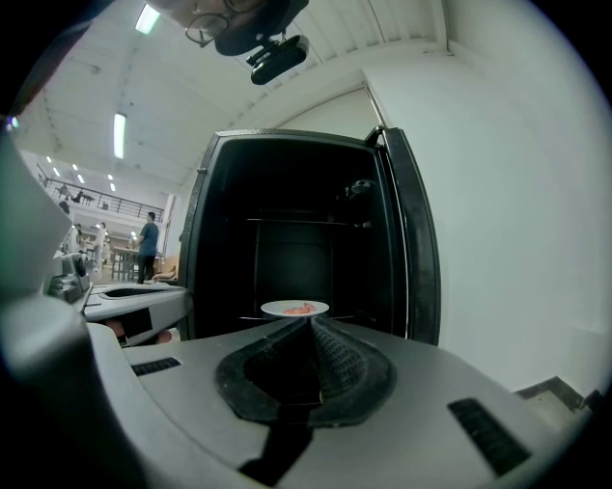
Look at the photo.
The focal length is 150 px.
camera depth of the point at [225, 150] (cm) = 24.3
the point at [230, 116] range from camera (cm) = 171.9
the point at [420, 318] z-depth (cm) = 17.0
more distant: the point at [215, 152] or the point at [192, 166] = point at [192, 166]
depth at the point at [184, 224] (cm) = 19.9
